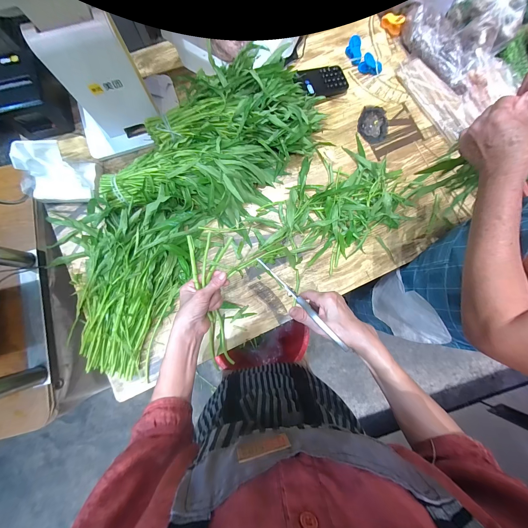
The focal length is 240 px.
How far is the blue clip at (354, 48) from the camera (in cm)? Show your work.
Endpoints: (354, 35), (355, 65)
True size ≈ 8.1 cm
Apparent size = sqrt((355 - 354)^2 + (65 - 35)^2) = 30 px
Depth = focal length * true size / apparent size = 240 * 8.1 / 30 = 64.8 cm
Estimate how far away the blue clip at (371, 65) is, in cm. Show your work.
Endpoints: (357, 67), (382, 66)
True size ≈ 6.4 cm
Apparent size = sqrt((382 - 357)^2 + (67 - 66)^2) = 25 px
Depth = focal length * true size / apparent size = 240 * 6.4 / 25 = 61.4 cm
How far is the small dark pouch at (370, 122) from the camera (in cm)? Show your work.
Endpoints: (372, 105), (372, 144)
True size ≈ 10.2 cm
Apparent size = 144 - 105 = 39 px
Depth = focal length * true size / apparent size = 240 * 10.2 / 39 = 62.8 cm
